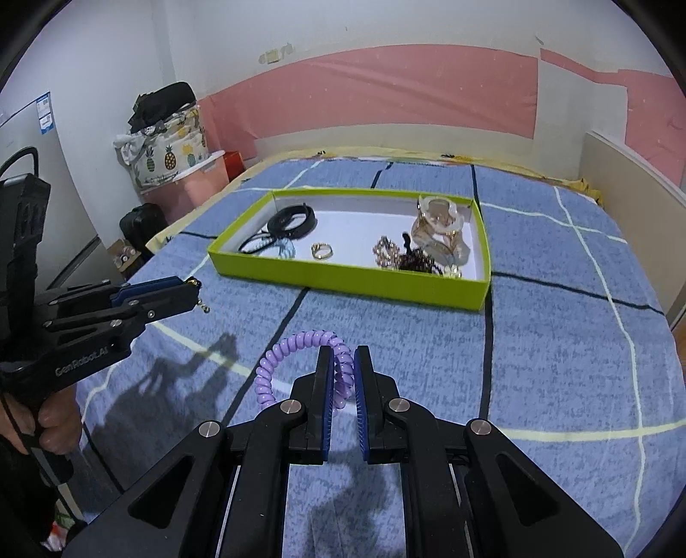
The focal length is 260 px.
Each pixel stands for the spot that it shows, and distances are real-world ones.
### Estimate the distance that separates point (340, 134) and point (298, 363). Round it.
152 centimetres.

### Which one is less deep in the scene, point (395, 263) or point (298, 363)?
Point (298, 363).

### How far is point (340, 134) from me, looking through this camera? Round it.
137 centimetres.

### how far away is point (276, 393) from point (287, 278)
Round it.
11 centimetres.

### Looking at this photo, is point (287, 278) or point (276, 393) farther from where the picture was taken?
Point (287, 278).

